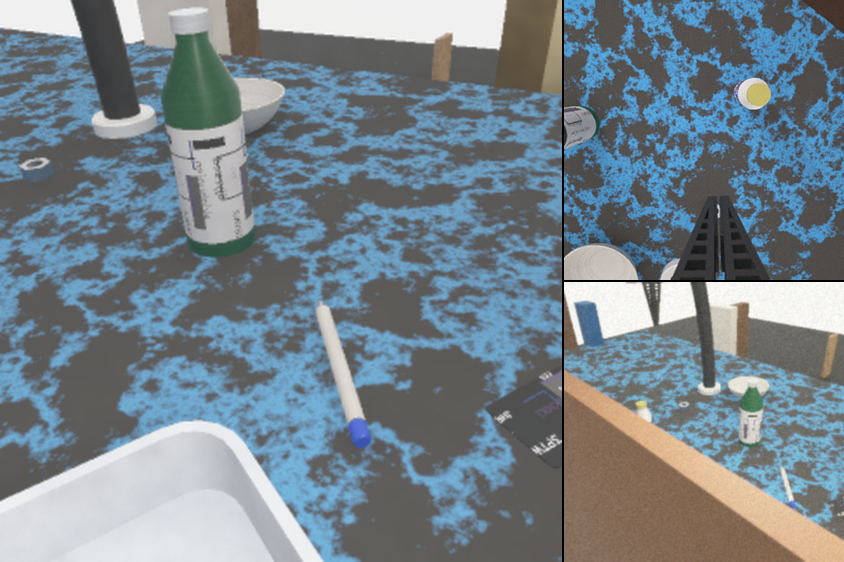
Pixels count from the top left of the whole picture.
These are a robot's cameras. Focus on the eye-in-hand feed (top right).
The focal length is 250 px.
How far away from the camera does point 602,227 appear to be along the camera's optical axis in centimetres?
52.6

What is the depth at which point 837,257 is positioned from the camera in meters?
0.514

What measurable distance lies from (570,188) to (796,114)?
0.464m

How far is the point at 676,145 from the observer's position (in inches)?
18.93

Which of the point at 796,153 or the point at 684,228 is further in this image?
the point at 684,228

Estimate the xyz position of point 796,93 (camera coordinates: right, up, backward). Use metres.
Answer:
(0.170, 0.085, -0.448)

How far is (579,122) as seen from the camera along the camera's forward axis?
415mm

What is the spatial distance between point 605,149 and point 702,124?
0.194 meters

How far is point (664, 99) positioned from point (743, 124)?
15.3cm

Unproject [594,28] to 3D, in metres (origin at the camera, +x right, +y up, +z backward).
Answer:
(-0.190, 0.194, -0.444)

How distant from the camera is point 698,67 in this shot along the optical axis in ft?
1.470

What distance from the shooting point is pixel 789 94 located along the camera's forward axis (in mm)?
449

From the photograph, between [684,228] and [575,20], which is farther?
[684,228]

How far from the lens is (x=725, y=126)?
1.535 feet

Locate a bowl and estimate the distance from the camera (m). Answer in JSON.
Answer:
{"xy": [597, 264], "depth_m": 0.540}

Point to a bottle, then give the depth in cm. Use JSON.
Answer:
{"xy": [753, 93], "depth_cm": 31.4}

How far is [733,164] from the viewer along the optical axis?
483mm

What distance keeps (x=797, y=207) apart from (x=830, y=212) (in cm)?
6.7

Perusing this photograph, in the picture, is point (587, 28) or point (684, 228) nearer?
point (587, 28)
